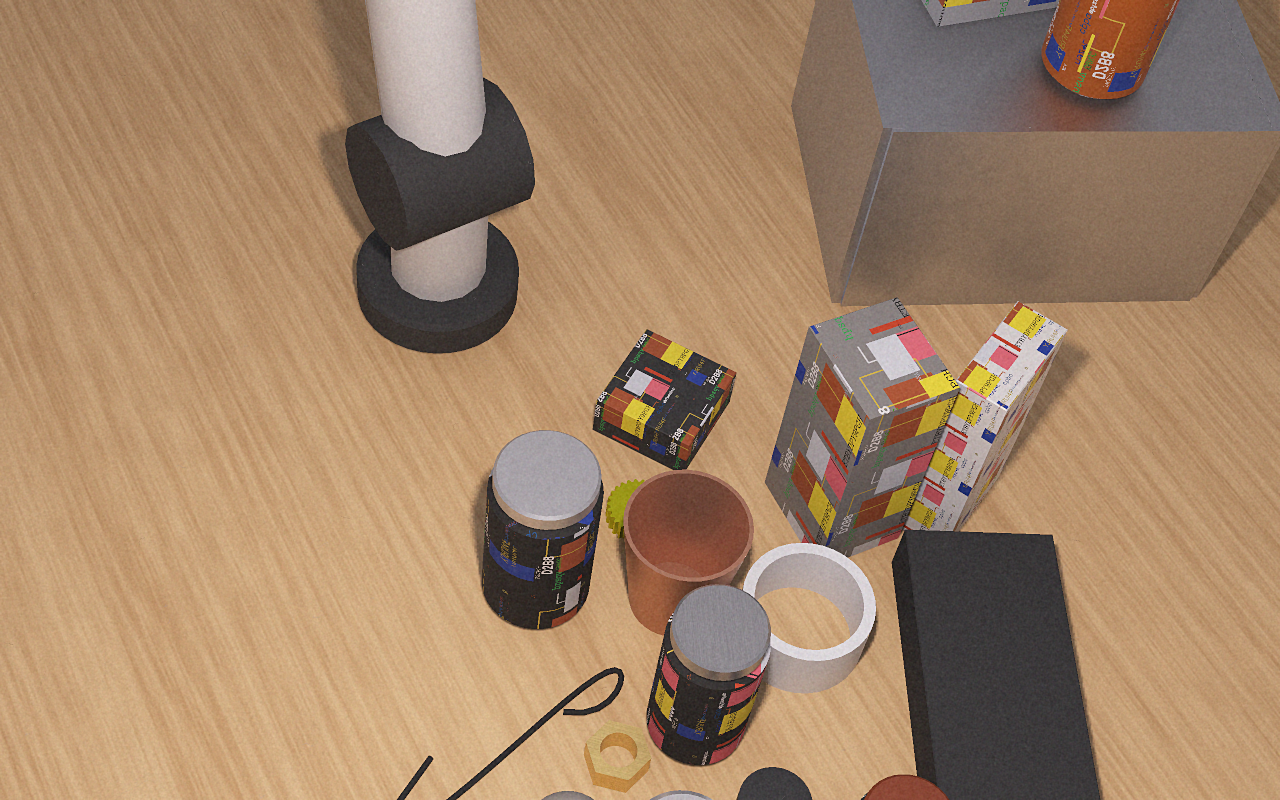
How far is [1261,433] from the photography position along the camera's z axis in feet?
4.715

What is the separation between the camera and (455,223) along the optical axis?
4.275 feet

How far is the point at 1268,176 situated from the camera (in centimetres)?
160.7

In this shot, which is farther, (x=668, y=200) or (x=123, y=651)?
(x=668, y=200)

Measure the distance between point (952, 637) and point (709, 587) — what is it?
0.202 meters

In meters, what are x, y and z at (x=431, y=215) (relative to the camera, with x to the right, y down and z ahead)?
(-0.146, -0.129, 1.278)

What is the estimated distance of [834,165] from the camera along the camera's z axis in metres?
1.451

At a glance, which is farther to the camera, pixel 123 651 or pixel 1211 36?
pixel 1211 36

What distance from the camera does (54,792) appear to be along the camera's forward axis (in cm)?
116.7

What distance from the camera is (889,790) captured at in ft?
3.666

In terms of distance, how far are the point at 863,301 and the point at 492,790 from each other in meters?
0.512

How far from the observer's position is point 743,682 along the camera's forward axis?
3.711 feet

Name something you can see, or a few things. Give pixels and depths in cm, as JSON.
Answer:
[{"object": "box", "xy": [664, 401], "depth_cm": 134.7}]

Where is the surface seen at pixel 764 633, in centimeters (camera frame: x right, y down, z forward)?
(7.7, 14.5, 113.1)

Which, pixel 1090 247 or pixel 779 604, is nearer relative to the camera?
pixel 779 604

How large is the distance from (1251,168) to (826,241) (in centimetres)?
33.1

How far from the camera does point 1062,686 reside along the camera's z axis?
123.2 centimetres

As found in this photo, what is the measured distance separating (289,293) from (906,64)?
0.504 meters
